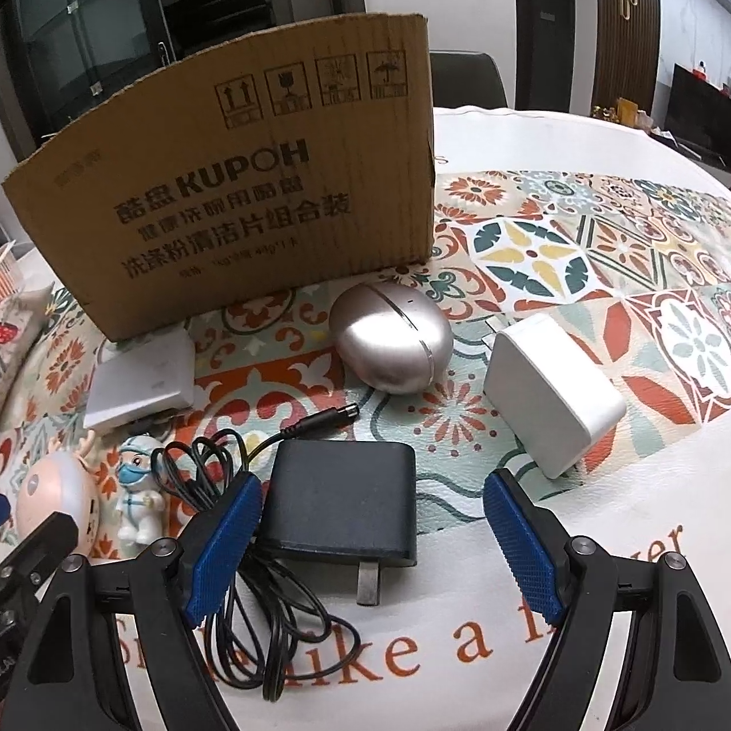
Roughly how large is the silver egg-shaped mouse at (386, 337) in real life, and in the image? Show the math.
Actual size ≈ 4.8 cm
Endpoints: (353, 370), (429, 298)
Size in pixels = sqrt((429 - 353)^2 + (370 - 298)^2) = 105 px
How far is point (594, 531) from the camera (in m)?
0.114
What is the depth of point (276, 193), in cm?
14.8
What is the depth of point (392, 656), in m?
0.099
